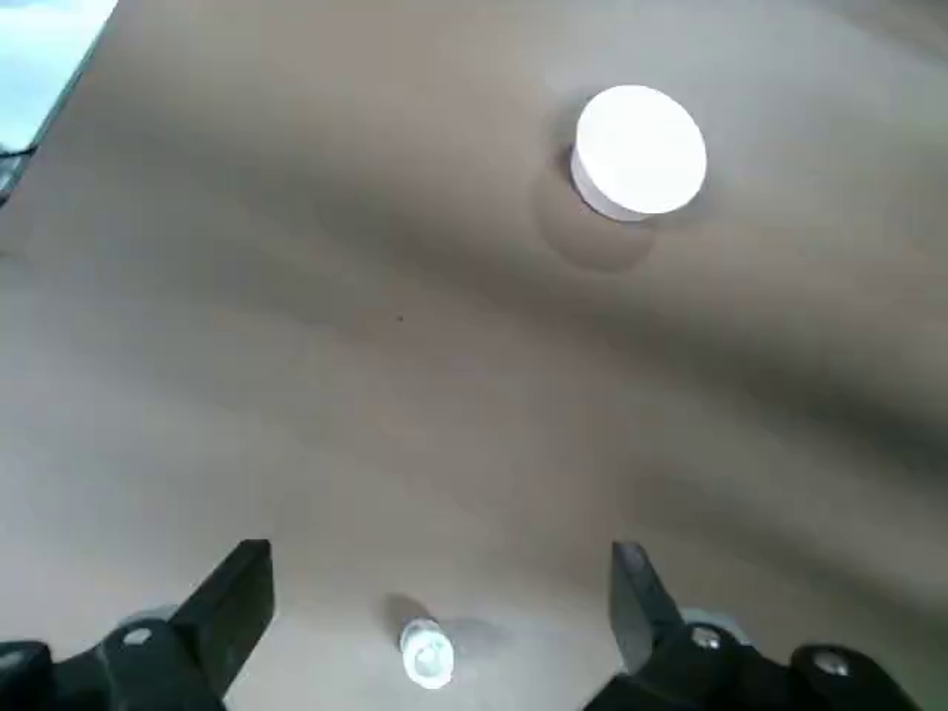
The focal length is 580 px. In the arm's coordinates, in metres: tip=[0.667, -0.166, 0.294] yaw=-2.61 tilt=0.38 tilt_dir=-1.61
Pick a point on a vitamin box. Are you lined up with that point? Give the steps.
Vitamin box: at (427, 652)
Spot straight below the gripper: (392, 501)
Gap right in the picture ≈ 0.023 m
Gap up in the picture ≈ -0.096 m
Picture right, in the arm's axes = (cos(yaw), sin(yaw)) = (cos(-2.61), sin(-2.61)) = (-0.862, -0.507)
Picture up, in the arm's axes = (-sin(yaw), cos(yaw)) = (0.507, -0.862)
Move = gap right × picture right + gap up × picture up = 0.023 × (-0.862, -0.507) + (-0.096) × (0.507, -0.862) = (-0.068, 0.071) m
Goal = tip + move = (0.667, -0.166) + (-0.068, 0.071) = (0.599, -0.095) m
Distance to move = √((-0.068)² + 0.071²) = 0.098 m
Lined up (within 0.02 m)? 0.098 ≥ 0.02, so no
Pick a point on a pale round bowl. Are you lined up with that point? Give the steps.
Pale round bowl: at (637, 153)
Spot straight below the gripper: (392, 501)
Gap right in the picture ≈ 0.197 m
Gap up in the picture ≈ 0.289 m
Picture right, in the arm's axes = (cos(yaw), sin(yaw)) = (cos(-2.61), sin(-2.61)) = (-0.862, -0.507)
Picture up, in the arm's axes = (-sin(yaw), cos(yaw)) = (0.507, -0.862)
Move = gap right × picture right + gap up × picture up = 0.197 × (-0.862, -0.507) + 0.289 × (0.507, -0.862) = (-0.023, -0.349) m
Goal = tip + move = (0.667, -0.166) + (-0.023, -0.349) = (0.644, -0.515) m
Distance to move = √((-0.023)² + (-0.349)²) = 0.350 m
Lined up (within 0.02 m)? 0.350 ≥ 0.02, so no
